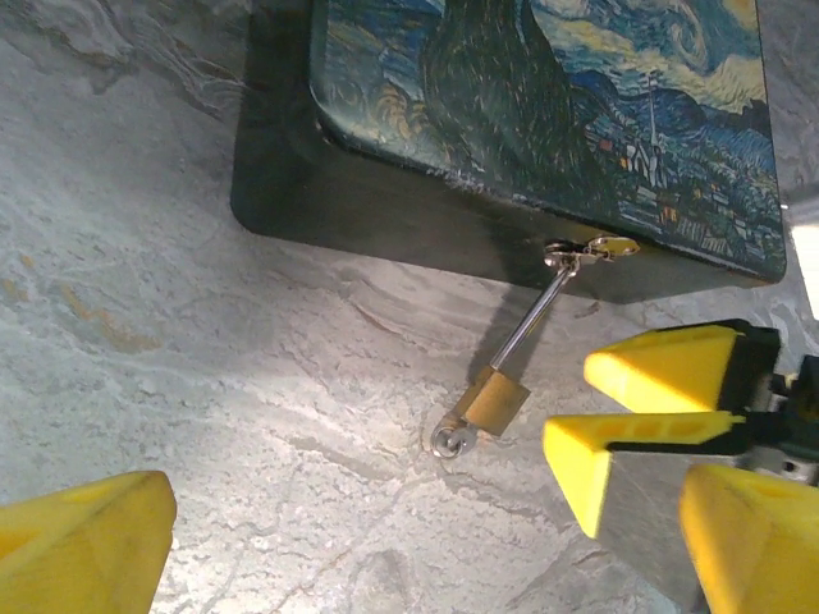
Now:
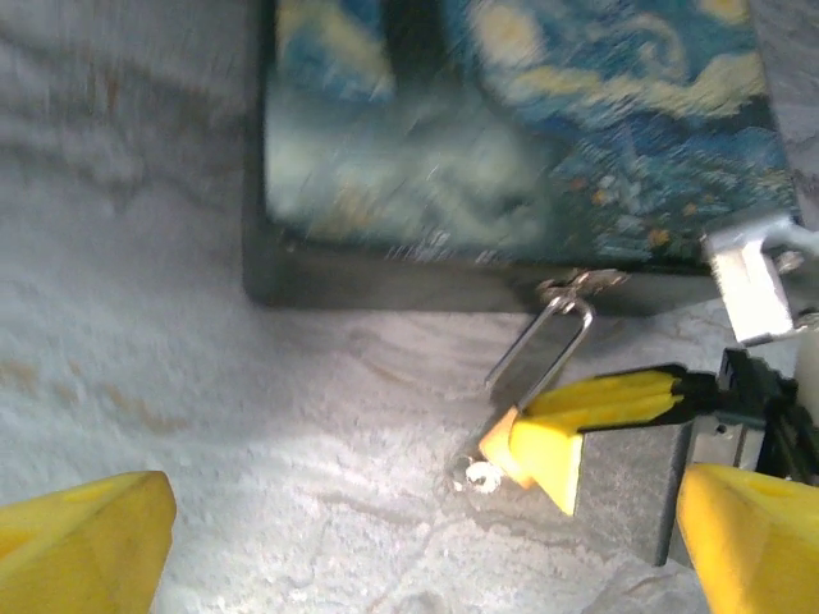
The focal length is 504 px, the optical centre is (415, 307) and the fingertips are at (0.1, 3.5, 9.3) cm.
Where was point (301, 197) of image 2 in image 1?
[343, 92]
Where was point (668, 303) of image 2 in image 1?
[646, 292]
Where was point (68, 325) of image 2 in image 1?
[23, 211]
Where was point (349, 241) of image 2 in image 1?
[389, 151]
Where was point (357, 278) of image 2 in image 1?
[369, 208]
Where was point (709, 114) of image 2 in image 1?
[720, 108]
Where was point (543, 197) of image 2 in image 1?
[574, 151]
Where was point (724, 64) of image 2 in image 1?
[735, 64]
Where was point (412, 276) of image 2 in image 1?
[424, 217]
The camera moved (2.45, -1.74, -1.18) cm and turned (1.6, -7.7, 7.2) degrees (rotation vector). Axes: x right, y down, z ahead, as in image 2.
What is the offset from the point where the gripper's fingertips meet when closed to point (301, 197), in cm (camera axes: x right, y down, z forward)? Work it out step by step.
Same point in image 1: (343, 92)
Lens distortion: small
With the camera's turn undone = (343, 92) rotated by (-1.6, 7.7, -7.2) degrees = (387, 117)
Disparity in x = 387 - 301 = 86 px
Pixels from centre = 387 - 415 = -28 px
Depth = (focal length × move right - pixels from centre × move ahead) / disparity = (504 × 2.45 - (-28) × (-1.18)) / 86 = (1234.8 - 33.04) / 86 = 1201.76 / 86 = 14.0 cm
Right of the camera = (x - centre x) × depth / focal length = (301 - 415) × 14.0 / 504 = -3.2 cm
Down from the camera = (y - centre y) × depth / focal length = (197 - 307) × 14.0 / 504 = -3.1 cm
From the fingertips = (right, down, depth) - fingertips = (-3.2, -3.1, 14.0) - (0.1, 3.5, 9.3) = (-3.3, -6.6, 4.7) cm
Would the fingertips close on that exact spot? no
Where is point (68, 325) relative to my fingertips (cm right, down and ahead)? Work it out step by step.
Same point in image 1: (23, 211)
Lens distortion: small
With the camera's turn undone = (23, 211) rotated by (-1.6, 7.7, -7.2) degrees = (116, 275)
Disparity in y = 275 - 325 = -50 px
Pixels from centre = 275 - 307 = -32 px
Depth = (focal length × move down - pixels from centre × move ahead) / disparity = (504 × (-1.74) - (-32) × (-1.18)) / (-50) = (-876.96 - 37.76) / (-50) = -914.72 / (-50) = 18.3 cm
Right of the camera ≈ -12.8 cm
Down from the camera ≈ 0.6 cm
From the fingertips = (right, down, depth) - fingertips = (-12.8, 0.6, 18.3) - (0.1, 3.5, 9.3) = (-12.9, -2.9, 9.0) cm
Would the fingertips close on that exact spot? no
